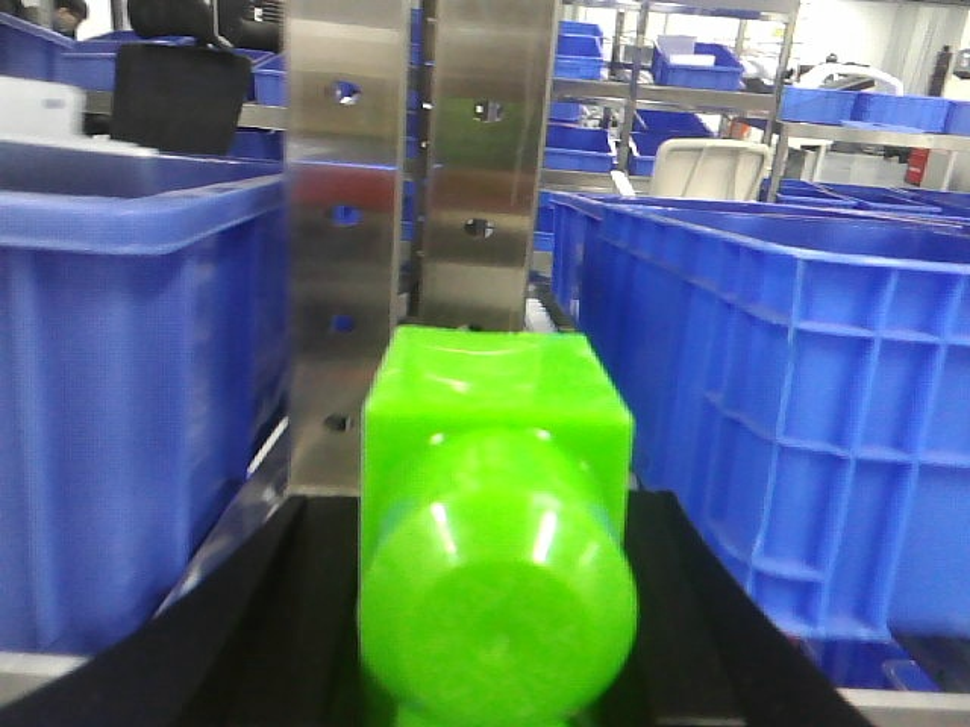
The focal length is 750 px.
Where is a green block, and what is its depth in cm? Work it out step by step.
Position in the image: (493, 456)
Endpoints: (359, 526), (625, 526)
Apparent size = 625 − 359 = 266 px
Actual size ≈ 3.2 cm
Depth = focal length × actual size / apparent size = 750 × 3.2 / 266 = 9.0 cm
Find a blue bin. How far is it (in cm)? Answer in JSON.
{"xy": [788, 394], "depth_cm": 29.5}
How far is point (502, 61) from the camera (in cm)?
28.9
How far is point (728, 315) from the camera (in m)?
0.343
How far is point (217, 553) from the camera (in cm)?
32.5
